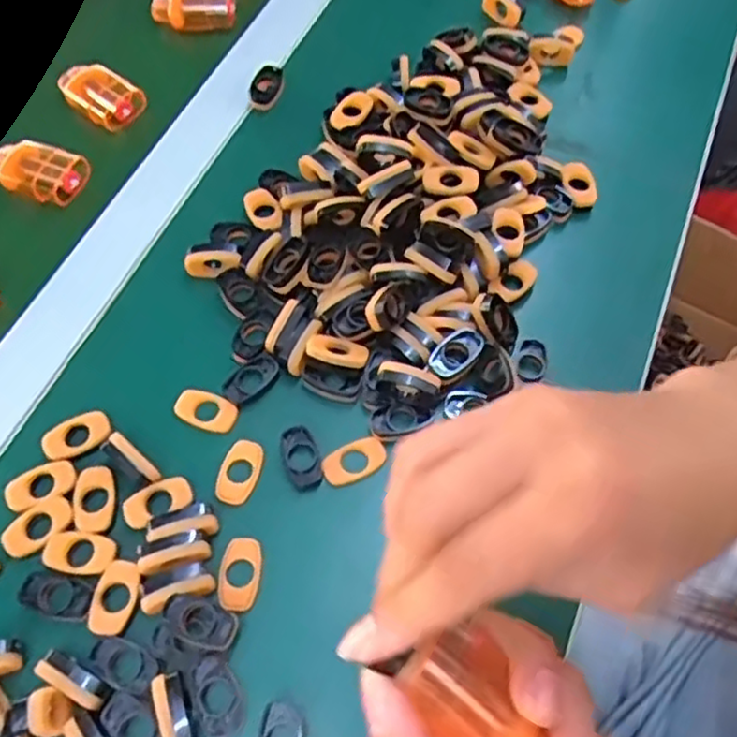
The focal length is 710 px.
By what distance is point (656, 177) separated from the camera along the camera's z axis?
58.5 centimetres

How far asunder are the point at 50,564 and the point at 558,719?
0.785 ft

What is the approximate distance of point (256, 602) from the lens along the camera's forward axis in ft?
1.087

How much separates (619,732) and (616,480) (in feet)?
0.966

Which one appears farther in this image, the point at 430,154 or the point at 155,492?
the point at 430,154

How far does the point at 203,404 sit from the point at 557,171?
25.5 cm

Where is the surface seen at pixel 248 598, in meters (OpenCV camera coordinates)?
(-0.056, 0.107, 0.331)

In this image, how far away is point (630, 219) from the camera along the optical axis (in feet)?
1.966

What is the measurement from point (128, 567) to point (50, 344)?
5.57 inches

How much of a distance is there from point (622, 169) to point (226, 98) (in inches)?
13.50

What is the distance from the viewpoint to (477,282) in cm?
39.6

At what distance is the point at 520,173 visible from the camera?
42.3cm

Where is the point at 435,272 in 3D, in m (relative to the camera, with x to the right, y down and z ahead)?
(0.037, -0.053, 0.384)

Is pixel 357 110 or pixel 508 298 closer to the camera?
pixel 508 298

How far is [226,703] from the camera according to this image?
0.309 metres

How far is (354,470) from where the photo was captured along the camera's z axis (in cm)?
36.0

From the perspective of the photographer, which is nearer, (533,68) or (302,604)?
(302,604)

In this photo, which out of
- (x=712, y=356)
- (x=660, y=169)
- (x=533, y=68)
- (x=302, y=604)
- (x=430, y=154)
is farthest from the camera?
(x=712, y=356)

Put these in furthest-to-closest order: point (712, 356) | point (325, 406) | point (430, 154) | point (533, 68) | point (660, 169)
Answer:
point (712, 356) > point (660, 169) > point (533, 68) > point (430, 154) > point (325, 406)

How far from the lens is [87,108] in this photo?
0.480 metres

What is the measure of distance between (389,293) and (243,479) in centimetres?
12.4

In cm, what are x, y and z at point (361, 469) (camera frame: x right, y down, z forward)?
(-0.3, 5.1, 35.9)

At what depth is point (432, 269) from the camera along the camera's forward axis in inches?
15.14
